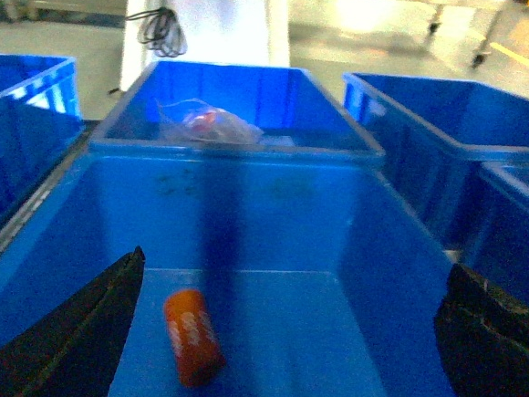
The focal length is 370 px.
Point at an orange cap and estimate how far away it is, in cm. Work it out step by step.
Pixel: (192, 337)
Edges: (171, 342), (213, 332)
Span in pixels = sqrt((213 - 171)**2 + (342 - 332)**2) = 43 px
Actual span ~ 3.9 cm
Depth = focal length * actual span / span in pixels = 370 * 3.9 / 43 = 33.6 cm
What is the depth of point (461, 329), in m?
0.09
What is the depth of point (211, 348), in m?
0.33
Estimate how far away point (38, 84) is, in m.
0.63
